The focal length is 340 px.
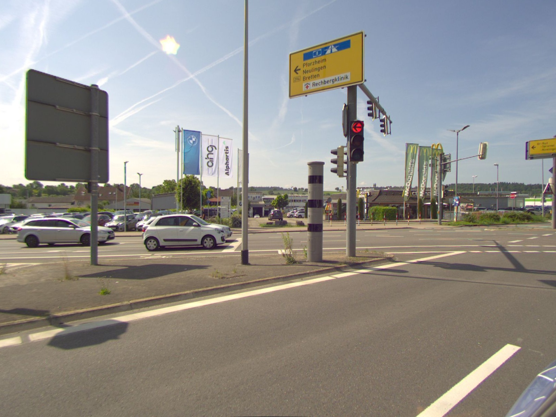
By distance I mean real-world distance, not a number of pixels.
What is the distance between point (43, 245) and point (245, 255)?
1394 centimetres

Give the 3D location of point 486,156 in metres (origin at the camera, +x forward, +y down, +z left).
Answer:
(27.24, -3.95, -16.29)

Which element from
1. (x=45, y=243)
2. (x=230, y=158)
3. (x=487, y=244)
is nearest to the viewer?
(x=487, y=244)

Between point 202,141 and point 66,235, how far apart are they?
14455mm

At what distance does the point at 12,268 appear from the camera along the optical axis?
32.9 feet

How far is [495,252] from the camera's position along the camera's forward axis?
38.0 feet

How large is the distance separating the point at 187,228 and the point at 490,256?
11.3m

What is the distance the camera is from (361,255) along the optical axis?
1014cm

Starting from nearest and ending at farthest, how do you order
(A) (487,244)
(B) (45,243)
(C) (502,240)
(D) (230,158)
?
(A) (487,244) < (C) (502,240) < (B) (45,243) < (D) (230,158)

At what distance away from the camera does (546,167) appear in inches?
1725

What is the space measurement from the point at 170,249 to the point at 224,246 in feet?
7.92

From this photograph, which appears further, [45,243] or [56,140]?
[45,243]

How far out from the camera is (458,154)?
106 ft

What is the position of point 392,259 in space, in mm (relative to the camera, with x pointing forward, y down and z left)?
(9697, 1368, -3189)

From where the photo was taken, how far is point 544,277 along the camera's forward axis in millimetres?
7439

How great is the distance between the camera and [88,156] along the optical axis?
10209 millimetres

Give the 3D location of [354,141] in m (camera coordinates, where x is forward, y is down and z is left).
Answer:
(9.69, -1.80, -2.13)

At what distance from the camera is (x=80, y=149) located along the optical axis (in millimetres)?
10022

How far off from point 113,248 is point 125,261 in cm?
614

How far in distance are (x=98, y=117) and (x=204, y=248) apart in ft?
22.6

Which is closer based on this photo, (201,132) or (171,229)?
(171,229)

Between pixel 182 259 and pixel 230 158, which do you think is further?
pixel 230 158

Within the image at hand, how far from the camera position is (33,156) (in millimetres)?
8967
